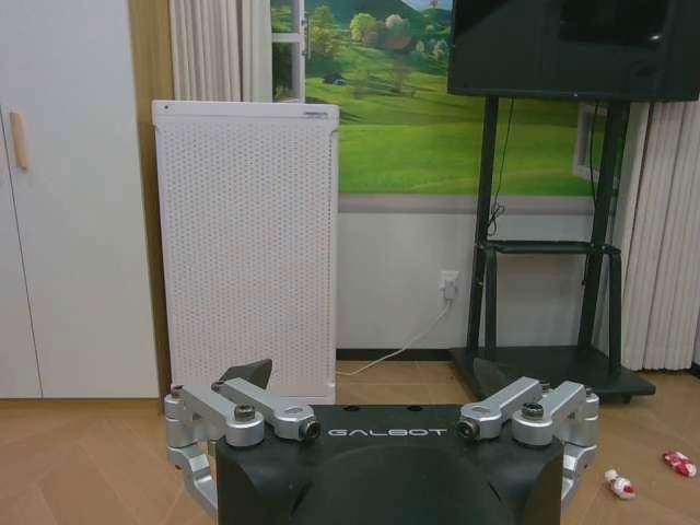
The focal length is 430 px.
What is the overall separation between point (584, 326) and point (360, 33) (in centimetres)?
157.9

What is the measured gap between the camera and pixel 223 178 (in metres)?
1.315

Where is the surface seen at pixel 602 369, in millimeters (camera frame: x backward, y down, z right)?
(-1768, 412, 1034)

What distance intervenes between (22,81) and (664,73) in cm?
214.2

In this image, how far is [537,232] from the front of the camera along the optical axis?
1.919 m

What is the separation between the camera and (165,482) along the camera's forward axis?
1.196 metres

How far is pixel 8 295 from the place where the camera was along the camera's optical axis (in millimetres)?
1389

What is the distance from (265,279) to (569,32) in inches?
53.86

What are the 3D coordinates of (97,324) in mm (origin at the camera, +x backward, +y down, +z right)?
(-1422, 182, -845)

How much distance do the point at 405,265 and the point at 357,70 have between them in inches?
33.12

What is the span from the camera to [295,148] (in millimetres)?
1304

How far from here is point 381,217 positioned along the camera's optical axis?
74.00 inches

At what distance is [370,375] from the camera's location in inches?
73.54

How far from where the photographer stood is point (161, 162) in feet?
4.252

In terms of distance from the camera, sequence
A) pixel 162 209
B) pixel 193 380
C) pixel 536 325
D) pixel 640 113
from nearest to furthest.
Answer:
1. pixel 162 209
2. pixel 193 380
3. pixel 640 113
4. pixel 536 325

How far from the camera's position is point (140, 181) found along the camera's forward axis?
4.350ft

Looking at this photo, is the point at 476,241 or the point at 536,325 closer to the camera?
the point at 476,241

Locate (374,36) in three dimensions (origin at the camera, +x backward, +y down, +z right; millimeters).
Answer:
(-1717, -935, 91)

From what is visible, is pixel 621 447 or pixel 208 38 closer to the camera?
pixel 621 447

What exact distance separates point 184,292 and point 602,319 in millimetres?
1776

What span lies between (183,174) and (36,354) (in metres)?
0.809

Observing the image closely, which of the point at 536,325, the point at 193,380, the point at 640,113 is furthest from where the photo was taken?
the point at 536,325

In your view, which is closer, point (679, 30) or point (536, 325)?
point (679, 30)
